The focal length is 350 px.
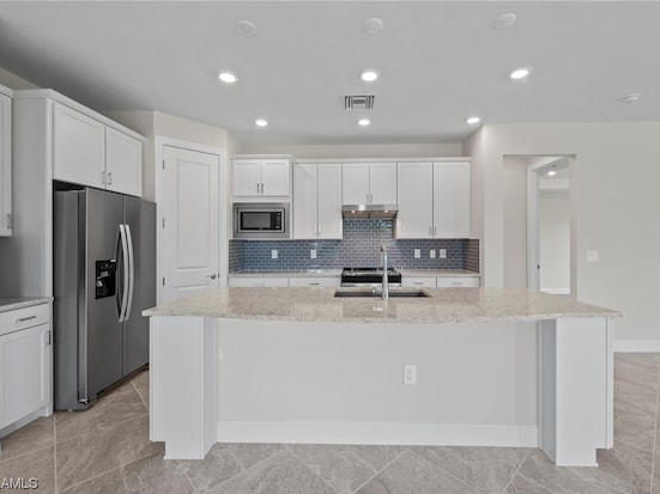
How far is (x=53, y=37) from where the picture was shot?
2346 mm

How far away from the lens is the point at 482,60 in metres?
2.47

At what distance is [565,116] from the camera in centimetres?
354

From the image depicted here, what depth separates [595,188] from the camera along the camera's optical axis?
3745mm

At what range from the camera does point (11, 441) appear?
2.17 m

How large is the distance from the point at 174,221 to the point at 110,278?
39.1 inches

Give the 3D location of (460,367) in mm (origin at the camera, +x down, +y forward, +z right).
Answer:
(710, 2013, 769)

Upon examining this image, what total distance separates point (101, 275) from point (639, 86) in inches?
183

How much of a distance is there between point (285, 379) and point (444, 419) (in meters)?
0.97

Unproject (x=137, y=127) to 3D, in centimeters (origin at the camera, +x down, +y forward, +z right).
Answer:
(-121, 361, -195)

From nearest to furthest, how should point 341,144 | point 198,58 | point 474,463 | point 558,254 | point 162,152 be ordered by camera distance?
point 474,463 → point 198,58 → point 162,152 → point 341,144 → point 558,254

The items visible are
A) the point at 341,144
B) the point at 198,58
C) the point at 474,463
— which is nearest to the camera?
the point at 474,463

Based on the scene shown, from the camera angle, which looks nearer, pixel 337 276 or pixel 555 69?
pixel 555 69

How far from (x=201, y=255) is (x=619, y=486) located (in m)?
3.76

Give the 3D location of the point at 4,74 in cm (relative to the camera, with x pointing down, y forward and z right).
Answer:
(-134, 280, -252)

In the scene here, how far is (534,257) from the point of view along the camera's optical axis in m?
4.70

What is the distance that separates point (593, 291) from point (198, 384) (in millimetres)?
4100

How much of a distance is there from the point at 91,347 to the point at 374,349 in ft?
6.87

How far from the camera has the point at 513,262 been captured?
15.6ft

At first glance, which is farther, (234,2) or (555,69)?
(555,69)

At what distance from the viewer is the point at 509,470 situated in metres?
1.77

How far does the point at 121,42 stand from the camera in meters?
2.38

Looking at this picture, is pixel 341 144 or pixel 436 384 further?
pixel 341 144
